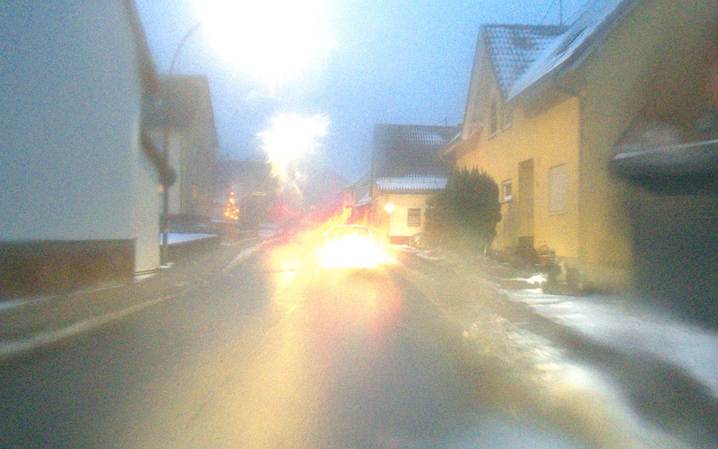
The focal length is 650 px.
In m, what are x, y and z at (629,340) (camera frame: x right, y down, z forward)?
(3.45, 1.40, 8.30)

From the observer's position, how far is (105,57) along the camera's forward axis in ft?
43.0

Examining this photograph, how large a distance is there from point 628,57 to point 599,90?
0.94 meters

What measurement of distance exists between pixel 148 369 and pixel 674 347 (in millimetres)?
6139

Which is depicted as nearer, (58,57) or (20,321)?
(20,321)

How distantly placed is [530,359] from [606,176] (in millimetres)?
7824

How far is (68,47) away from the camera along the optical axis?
1181 cm

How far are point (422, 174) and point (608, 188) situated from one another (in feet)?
79.1

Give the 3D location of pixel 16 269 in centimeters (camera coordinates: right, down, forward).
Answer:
(-554, 69, 1059)

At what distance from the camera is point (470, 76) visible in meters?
23.1

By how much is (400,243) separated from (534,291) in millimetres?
23317

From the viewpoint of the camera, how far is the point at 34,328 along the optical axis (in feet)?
28.6

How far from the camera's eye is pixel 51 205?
37.7 feet

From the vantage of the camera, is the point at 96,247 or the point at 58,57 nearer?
the point at 58,57

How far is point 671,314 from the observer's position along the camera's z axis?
9956 mm

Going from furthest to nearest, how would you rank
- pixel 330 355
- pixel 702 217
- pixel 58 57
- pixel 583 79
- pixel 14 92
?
pixel 583 79
pixel 58 57
pixel 14 92
pixel 702 217
pixel 330 355

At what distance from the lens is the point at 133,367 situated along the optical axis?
684 centimetres

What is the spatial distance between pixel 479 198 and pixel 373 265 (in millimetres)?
4350

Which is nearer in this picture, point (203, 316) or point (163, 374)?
point (163, 374)

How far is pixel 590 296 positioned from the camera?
1405cm

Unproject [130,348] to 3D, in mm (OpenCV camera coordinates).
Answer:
(-2774, 1435, 7944)

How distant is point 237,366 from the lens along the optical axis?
7.02 m

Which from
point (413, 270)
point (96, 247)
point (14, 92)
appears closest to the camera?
point (14, 92)
